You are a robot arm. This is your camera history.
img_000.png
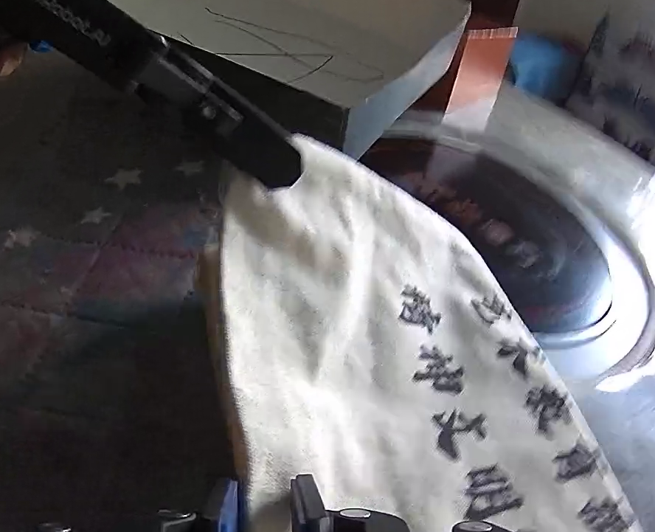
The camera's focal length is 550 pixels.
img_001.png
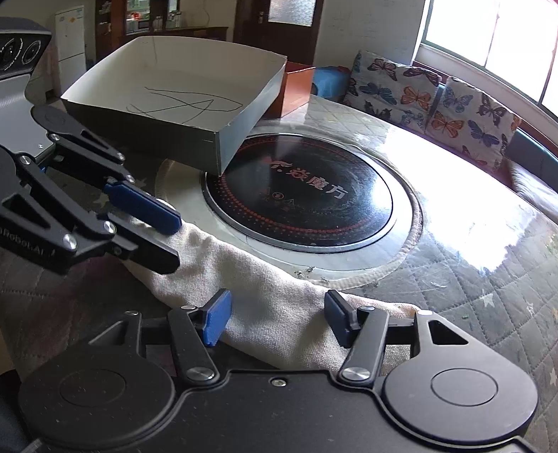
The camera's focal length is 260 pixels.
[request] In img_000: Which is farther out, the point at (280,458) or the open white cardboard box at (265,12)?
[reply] The open white cardboard box at (265,12)
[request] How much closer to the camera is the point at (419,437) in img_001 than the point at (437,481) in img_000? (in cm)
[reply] 12.3cm
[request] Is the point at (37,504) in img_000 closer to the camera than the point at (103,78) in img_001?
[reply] Yes
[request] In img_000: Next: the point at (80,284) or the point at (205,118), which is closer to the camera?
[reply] The point at (205,118)
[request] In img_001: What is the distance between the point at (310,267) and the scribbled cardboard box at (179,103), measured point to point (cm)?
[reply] 28.8cm
